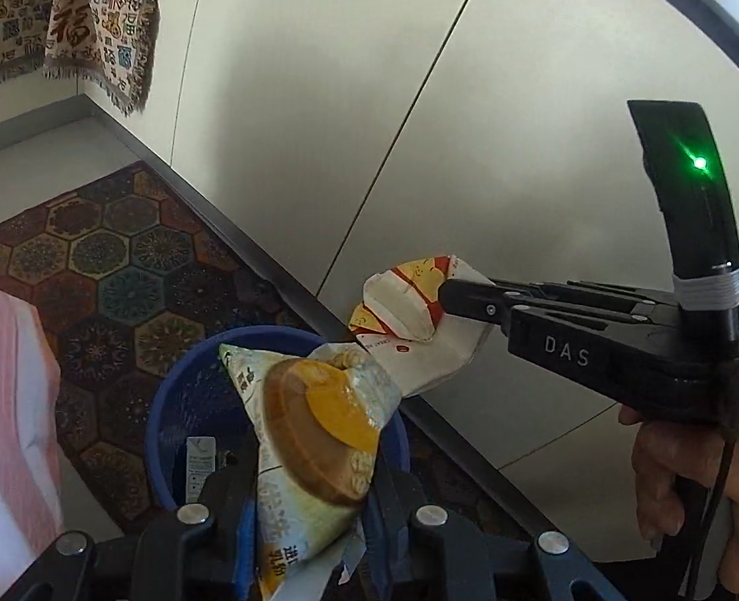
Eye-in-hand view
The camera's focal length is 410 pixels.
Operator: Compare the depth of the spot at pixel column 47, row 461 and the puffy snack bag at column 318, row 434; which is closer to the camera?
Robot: It looks like the puffy snack bag at column 318, row 434 is nearer.
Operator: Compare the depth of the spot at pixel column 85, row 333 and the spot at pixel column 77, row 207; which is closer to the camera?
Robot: It looks like the spot at pixel column 85, row 333 is nearer.
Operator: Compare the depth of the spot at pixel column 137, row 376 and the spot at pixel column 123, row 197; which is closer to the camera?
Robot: It looks like the spot at pixel column 137, row 376 is nearer.
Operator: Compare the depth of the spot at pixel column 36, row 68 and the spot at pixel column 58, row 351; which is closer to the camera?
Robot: It looks like the spot at pixel column 58, row 351 is nearer.
